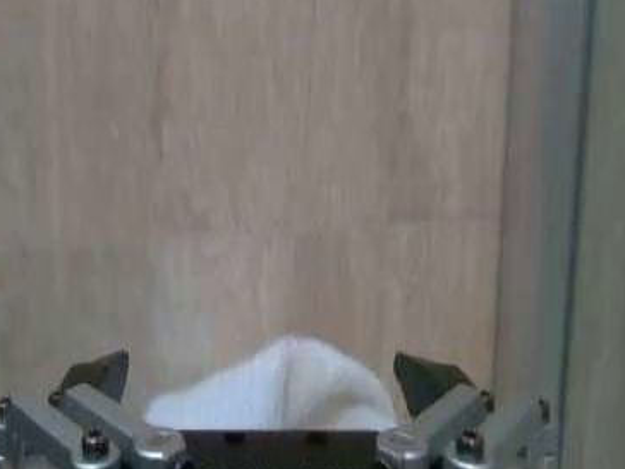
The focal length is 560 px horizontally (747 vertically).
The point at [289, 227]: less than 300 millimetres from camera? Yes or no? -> no
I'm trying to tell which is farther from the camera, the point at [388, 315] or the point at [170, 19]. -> the point at [388, 315]
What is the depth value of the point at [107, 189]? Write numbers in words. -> three hundred fifty-two millimetres
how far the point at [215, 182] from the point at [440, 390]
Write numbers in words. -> two hundred thirty-three millimetres
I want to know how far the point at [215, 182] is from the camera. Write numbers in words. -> three hundred seventy-one millimetres
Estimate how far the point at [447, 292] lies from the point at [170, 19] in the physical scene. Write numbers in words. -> two hundred forty-six millimetres
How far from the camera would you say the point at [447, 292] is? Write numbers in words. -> four hundred thirty-one millimetres
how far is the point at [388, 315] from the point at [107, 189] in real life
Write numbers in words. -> two hundred ten millimetres
